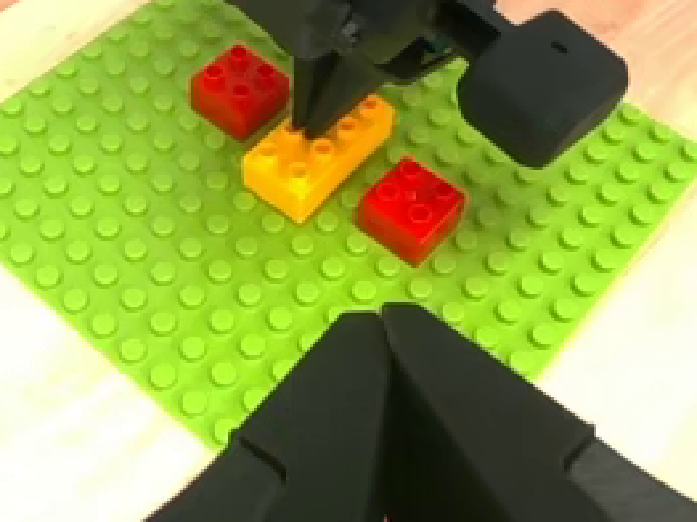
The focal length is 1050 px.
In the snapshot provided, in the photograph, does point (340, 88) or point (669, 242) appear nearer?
point (340, 88)

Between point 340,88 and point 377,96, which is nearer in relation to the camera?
point 340,88

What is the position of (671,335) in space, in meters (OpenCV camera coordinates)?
(0.127, 0.028, 0.424)

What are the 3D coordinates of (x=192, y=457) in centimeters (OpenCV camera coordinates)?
(-5.6, 6.8, 37.4)

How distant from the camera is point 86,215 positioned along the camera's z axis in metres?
0.424

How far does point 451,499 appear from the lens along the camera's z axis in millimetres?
78

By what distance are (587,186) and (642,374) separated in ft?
0.293

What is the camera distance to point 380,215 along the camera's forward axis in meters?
0.419

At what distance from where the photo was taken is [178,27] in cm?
49.1

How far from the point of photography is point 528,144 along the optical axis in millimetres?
341

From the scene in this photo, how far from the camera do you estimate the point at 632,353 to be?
417 millimetres

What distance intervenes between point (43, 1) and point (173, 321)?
196 millimetres

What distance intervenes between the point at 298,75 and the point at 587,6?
197 mm

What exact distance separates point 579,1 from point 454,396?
1.593 feet

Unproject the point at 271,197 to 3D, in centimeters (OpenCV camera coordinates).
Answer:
(-3.2, -2.7, 43.1)

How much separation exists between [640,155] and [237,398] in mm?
213

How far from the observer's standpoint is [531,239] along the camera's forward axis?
0.436 meters

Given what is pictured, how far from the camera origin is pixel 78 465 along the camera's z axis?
367 mm

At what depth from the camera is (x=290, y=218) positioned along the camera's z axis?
43.4 centimetres

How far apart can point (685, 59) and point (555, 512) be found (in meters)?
0.489
